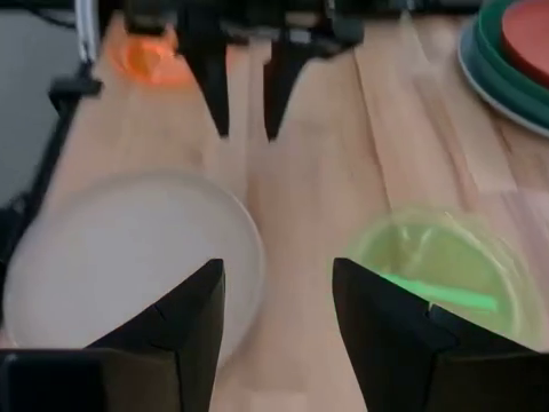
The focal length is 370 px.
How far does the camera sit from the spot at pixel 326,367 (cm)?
Approx. 27.8 cm
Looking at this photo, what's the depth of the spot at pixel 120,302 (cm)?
Approx. 28.8 cm
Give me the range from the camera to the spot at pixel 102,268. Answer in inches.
Approx. 11.9 in
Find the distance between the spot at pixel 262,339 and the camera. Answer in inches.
Approx. 11.2 in
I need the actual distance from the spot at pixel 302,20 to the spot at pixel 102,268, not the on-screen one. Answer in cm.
Approx. 25.5 cm
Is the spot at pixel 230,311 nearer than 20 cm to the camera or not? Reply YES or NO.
NO
